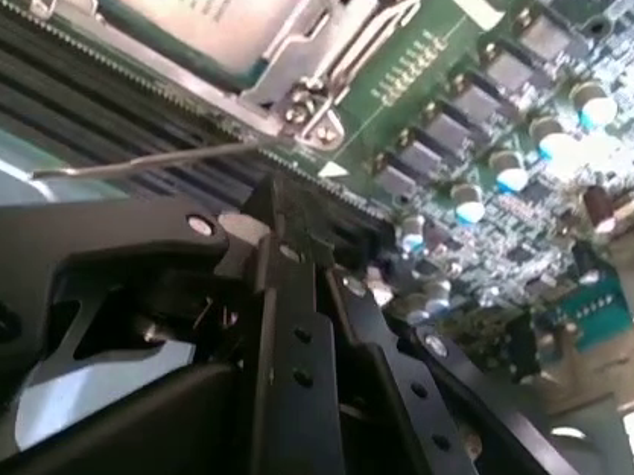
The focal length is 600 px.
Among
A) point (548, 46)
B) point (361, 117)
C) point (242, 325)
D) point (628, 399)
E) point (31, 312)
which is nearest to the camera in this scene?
point (31, 312)

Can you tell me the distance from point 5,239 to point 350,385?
5.9 centimetres

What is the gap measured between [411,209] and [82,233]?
0.376 feet

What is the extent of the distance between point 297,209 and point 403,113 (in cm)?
4.1

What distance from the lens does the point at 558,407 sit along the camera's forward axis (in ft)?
0.672

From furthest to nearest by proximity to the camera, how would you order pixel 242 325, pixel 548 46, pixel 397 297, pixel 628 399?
1. pixel 397 297
2. pixel 628 399
3. pixel 548 46
4. pixel 242 325

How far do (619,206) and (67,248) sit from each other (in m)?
0.150

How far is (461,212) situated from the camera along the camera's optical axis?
0.565ft

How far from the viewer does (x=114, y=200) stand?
103mm

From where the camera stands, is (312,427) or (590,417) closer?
(312,427)

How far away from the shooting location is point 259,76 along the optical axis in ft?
0.482

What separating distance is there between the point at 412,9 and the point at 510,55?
0.97 inches

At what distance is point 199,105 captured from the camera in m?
0.161

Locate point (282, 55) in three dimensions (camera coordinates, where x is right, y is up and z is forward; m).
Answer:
(-0.008, 0.043, 0.142)

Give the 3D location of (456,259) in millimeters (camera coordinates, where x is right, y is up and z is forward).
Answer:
(45, -7, 198)

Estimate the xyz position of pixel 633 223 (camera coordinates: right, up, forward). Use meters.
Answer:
(0.090, 0.004, 0.180)

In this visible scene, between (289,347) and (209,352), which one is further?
(209,352)

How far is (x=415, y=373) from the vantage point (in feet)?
0.329

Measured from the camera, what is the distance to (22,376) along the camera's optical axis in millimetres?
66

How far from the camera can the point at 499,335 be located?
0.739 feet

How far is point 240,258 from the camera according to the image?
118 millimetres

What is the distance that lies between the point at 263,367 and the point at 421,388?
29mm

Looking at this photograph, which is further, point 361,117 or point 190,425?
point 361,117
